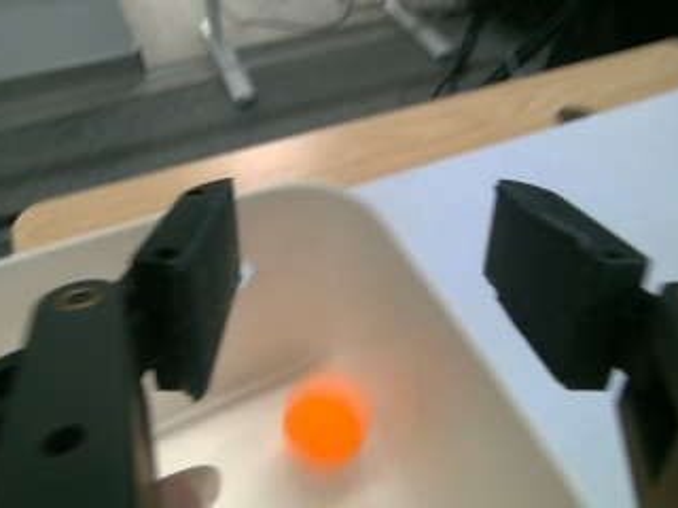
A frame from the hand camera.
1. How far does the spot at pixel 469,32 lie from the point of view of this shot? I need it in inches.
71.6 inches
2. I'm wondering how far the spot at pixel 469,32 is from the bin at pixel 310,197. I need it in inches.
75.5 inches
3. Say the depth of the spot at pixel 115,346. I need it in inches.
2.5 inches
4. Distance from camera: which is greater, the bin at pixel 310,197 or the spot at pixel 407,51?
The spot at pixel 407,51
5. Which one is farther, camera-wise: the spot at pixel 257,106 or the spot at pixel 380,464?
The spot at pixel 257,106
